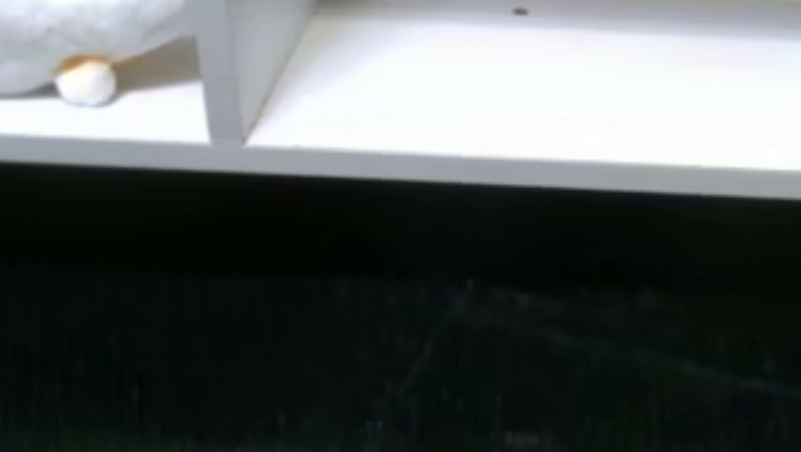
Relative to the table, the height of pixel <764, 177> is 88 millimeters.
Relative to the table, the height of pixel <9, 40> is 121 millimeters.
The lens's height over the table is 239 millimeters.
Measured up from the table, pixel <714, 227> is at 0 millimeters.
